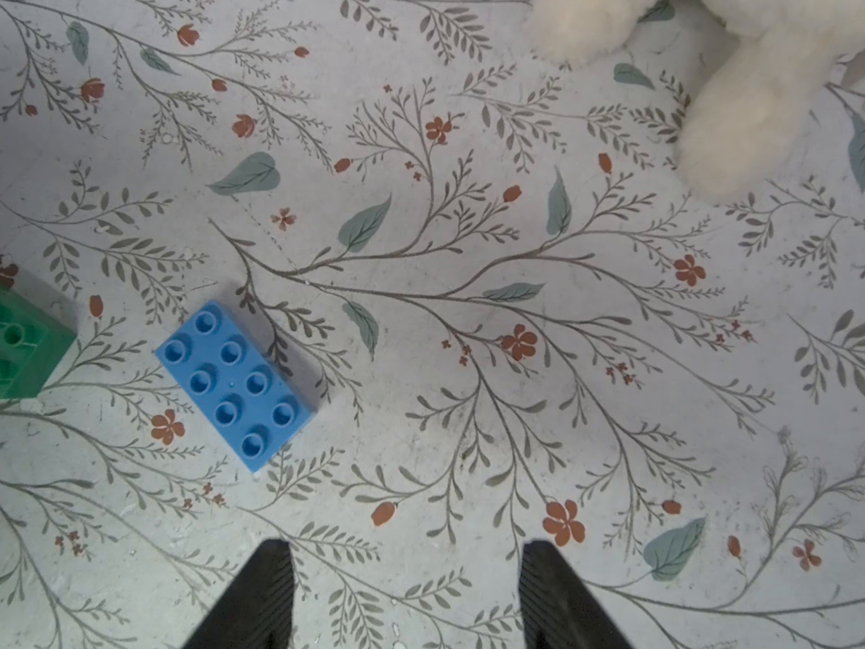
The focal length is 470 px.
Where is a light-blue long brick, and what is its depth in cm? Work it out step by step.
Pixel: (240, 384)
Opposite edges: (182, 326), (284, 444)
Apparent span = √((284 - 182)² + (444 - 326)²) = 156 px
Physical span ≈ 6.4 cm
Depth = focal length · physical span / apparent span = 470 · 6.4 / 156 = 19.3 cm
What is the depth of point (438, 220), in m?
0.233
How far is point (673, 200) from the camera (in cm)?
23.8
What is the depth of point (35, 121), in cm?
23.5
